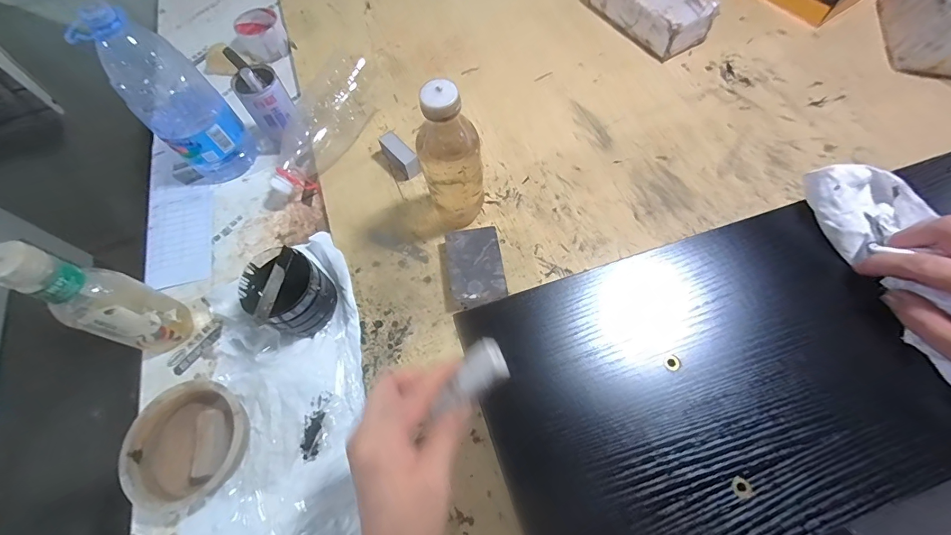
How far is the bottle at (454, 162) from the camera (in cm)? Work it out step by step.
Opposite edges: (426, 82), (472, 222)
True size ~ 17.5 cm
Apparent size = sqrt((472 - 426)**2 + (222 - 82)**2) = 147 px
Focal length ~ 400 px
Distance from the camera = focal length * true size / apparent size = 400 * 17.5 / 147 = 47.6 cm
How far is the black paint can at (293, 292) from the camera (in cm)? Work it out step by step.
Opposite edges: (249, 262), (329, 321)
True size ~ 12.1 cm
Apparent size = sqrt((329 - 249)**2 + (321 - 262)**2) = 99 px
Distance from the camera = focal length * true size / apparent size = 400 * 12.1 / 99 = 48.9 cm
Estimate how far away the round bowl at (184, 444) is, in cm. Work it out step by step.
Opposite edges: (129, 500), (235, 395)
True size ~ 16.5 cm
Apparent size = sqrt((235 - 129)**2 + (500 - 395)**2) = 149 px
Distance from the camera = focal length * true size / apparent size = 400 * 16.5 / 149 = 44.3 cm
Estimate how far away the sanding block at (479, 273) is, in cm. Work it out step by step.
Opposite edges: (467, 229), (481, 305)
True size ~ 9.9 cm
Apparent size = sqrt((481 - 467)**2 + (305 - 229)**2) = 77 px
Distance from the camera = focal length * true size / apparent size = 400 * 9.9 / 77 = 51.4 cm
